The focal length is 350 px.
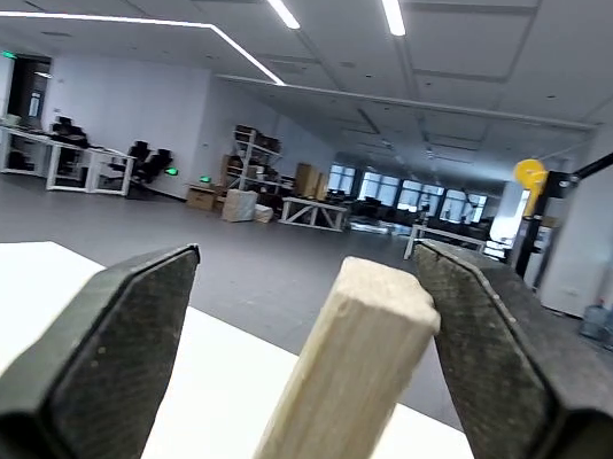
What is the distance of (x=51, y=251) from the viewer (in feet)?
2.004

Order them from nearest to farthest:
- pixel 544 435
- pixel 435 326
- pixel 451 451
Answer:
pixel 544 435 → pixel 435 326 → pixel 451 451

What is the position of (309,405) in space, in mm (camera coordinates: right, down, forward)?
(1, 43, 84)

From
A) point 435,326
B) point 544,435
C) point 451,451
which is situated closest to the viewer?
point 544,435

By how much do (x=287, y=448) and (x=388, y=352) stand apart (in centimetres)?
3.5

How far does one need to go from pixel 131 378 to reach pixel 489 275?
0.074 m

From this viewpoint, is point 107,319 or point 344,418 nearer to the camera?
point 107,319

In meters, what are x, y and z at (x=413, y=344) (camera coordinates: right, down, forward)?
(0.024, 0.026, 0.079)

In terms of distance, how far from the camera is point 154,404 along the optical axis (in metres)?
0.077

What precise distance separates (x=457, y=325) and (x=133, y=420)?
71 mm

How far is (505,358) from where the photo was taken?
6.0cm

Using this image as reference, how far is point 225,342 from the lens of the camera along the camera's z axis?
1.449ft

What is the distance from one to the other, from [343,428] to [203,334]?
0.403 metres

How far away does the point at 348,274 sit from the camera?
9.3 cm

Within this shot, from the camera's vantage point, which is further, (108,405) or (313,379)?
(313,379)

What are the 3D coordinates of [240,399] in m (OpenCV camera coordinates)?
(-0.066, 0.171, 0.346)

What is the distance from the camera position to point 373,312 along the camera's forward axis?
8.0 centimetres

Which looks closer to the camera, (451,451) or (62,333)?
(62,333)

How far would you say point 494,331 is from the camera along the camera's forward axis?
64mm

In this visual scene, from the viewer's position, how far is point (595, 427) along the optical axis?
1.89 inches

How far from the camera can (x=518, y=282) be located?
0.230ft

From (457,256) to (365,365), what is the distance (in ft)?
0.108

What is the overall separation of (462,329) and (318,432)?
0.042m
